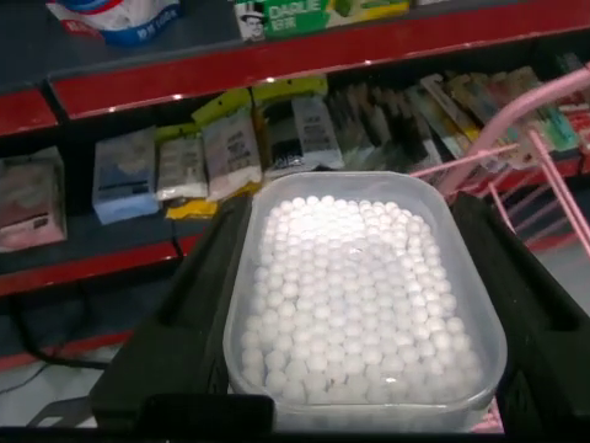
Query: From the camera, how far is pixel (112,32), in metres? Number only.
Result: 0.438
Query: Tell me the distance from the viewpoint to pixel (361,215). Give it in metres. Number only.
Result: 0.119
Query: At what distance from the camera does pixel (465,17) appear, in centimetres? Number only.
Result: 44.9
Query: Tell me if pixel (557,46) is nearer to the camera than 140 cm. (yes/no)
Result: yes
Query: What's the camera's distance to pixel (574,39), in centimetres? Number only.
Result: 90.7
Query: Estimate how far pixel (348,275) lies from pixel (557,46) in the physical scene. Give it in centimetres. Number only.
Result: 109.8
